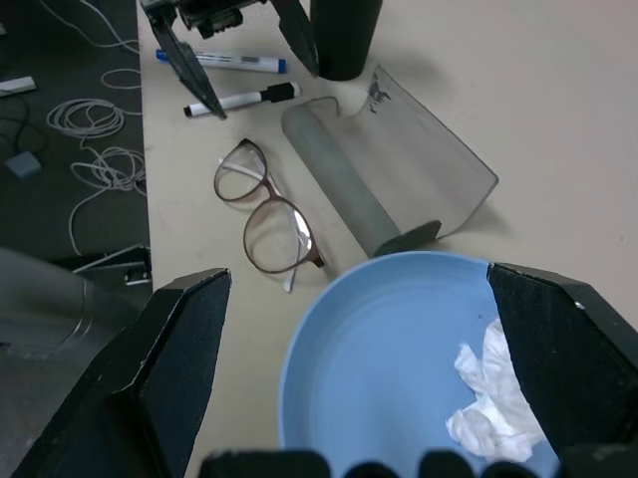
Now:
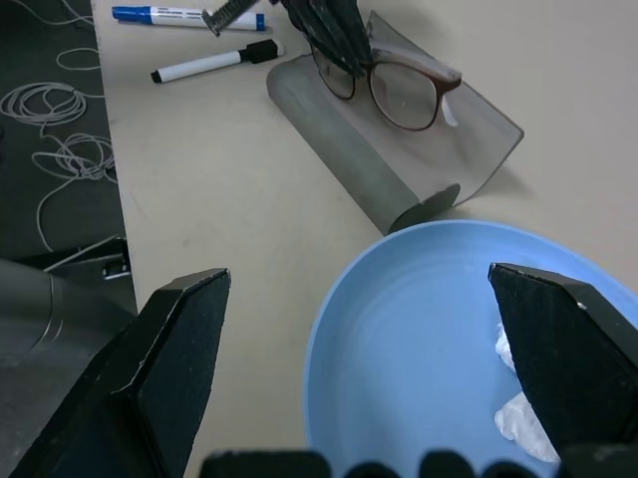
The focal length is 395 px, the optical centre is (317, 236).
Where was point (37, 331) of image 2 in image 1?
[67, 328]
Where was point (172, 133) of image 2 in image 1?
[197, 160]
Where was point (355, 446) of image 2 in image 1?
[323, 434]
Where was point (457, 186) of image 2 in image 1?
[437, 222]
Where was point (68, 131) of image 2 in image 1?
[105, 145]
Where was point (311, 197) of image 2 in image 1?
[310, 223]
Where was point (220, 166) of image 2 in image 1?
[235, 191]
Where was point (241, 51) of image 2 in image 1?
[262, 92]
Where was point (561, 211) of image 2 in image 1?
[535, 249]
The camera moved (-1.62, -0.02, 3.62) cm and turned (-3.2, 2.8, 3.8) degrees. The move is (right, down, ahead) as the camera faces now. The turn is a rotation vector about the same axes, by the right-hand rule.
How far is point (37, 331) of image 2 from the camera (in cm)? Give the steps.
Match in image 1: (67, 328)
Lens distortion: too large to triangulate
Depth ≈ 37.5 cm
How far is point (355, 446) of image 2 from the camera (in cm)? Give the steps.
Match in image 1: (323, 434)
Lens distortion: small
Corrected for the turn = (323, 434) rotated by (3.2, -2.8, -3.8) degrees = (316, 407)
Shift in x = 316 − 355 = -39 px
Pixels from centre = 316 − 317 = -1 px
Depth = (focal length × move right − pixels from centre × move ahead) / shift = (395 × (-1.62) − (-1) × 3.62) / (-39) = (-639.9 − (-3.62)) / (-39) = -636.28 / (-39) = 16.3 cm
